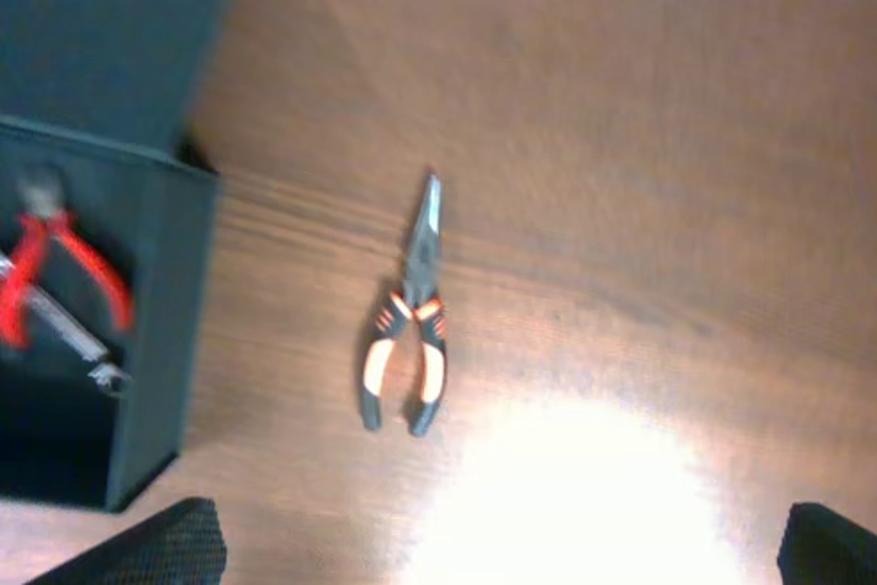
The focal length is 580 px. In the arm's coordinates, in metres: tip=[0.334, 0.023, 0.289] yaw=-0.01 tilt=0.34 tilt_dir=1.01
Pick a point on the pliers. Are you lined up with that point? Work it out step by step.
Pliers: pixel (418, 302)
Going straight down, the gripper lands at: (423, 311)
Offset right in the picture ≈ -0.003 m
Offset up in the picture ≈ 0.006 m
Picture right, in the arm's axes = (cos(yaw), sin(yaw)) = (cos(-0.01), sin(-0.01)) = (1.000, -0.010)
Picture up, in the arm's axes = (-sin(yaw), cos(yaw)) = (0.010, 1.000)
Move = offset right * picture right + offset up * picture up = -0.003 * (1.000, -0.010) + 0.006 * (0.010, 1.000) = (-0.003, 0.006) m
New position = tip + move = (0.334, 0.023) + (-0.003, 0.006) = (0.331, 0.029) m
Length of the move = sqrt((-0.003)^2 + 0.006^2) = 0.007 m
Lined up (within 0.02 m)? 0.007 < 0.02, so yes
